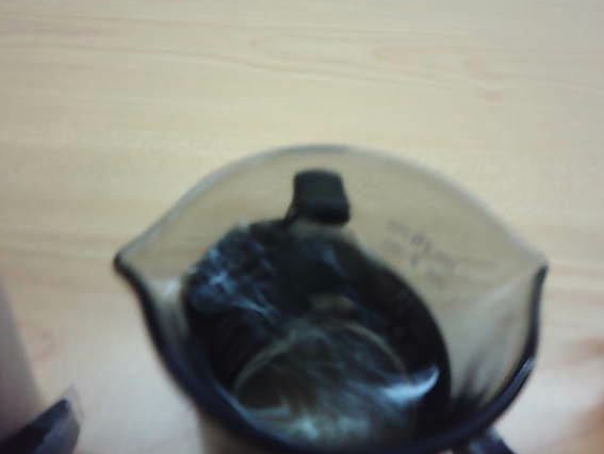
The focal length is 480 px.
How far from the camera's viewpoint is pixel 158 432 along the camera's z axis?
11.4 centimetres

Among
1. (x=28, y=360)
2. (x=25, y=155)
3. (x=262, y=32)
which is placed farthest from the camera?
(x=262, y=32)

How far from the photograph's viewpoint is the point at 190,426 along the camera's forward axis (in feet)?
0.377

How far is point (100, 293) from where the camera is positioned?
0.140 metres

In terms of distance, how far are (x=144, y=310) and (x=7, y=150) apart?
0.312 feet

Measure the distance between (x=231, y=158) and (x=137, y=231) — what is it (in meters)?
0.049

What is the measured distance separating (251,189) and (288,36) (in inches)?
5.27

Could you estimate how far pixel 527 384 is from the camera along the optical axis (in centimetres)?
12.9

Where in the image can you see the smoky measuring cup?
(405, 258)

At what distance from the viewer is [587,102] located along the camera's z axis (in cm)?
24.0

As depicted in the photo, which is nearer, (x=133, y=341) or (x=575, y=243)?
(x=133, y=341)

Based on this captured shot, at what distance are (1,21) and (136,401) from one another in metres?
0.238

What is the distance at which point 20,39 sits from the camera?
0.803 feet

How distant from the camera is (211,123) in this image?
204 millimetres

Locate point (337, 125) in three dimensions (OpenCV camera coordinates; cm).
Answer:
(1.5, -4.4, 21.1)

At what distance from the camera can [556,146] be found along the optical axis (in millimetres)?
211

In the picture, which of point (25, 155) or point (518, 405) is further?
point (25, 155)

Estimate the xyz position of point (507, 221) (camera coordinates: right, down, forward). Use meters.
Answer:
(0.074, -0.002, 0.174)
